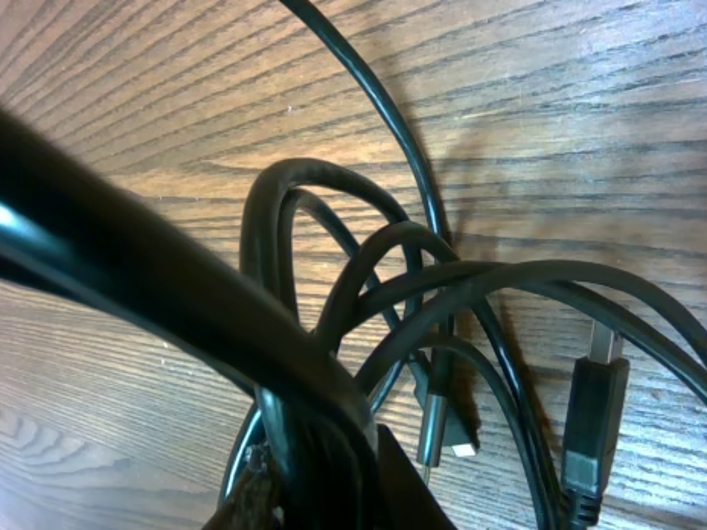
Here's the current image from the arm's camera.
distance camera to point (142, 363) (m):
0.259
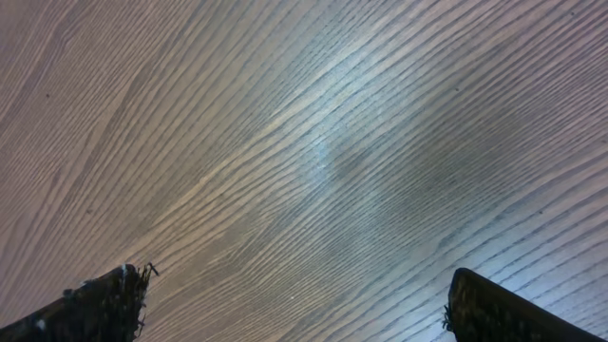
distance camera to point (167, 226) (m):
0.317
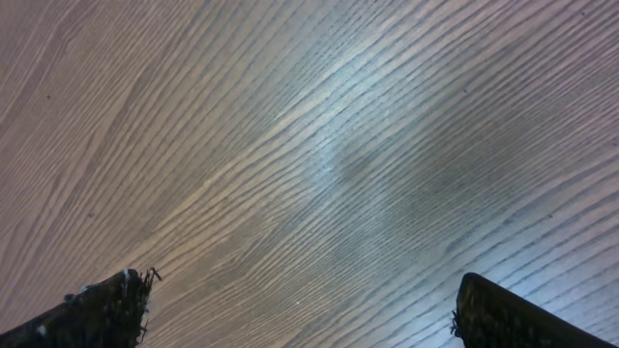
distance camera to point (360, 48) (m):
0.239
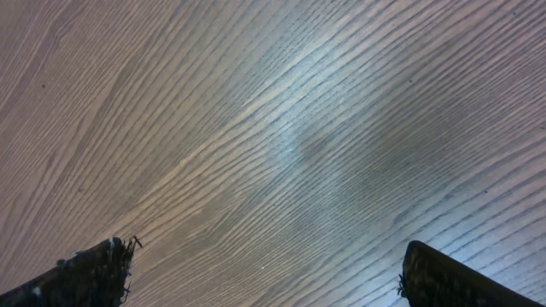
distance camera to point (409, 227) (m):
0.242
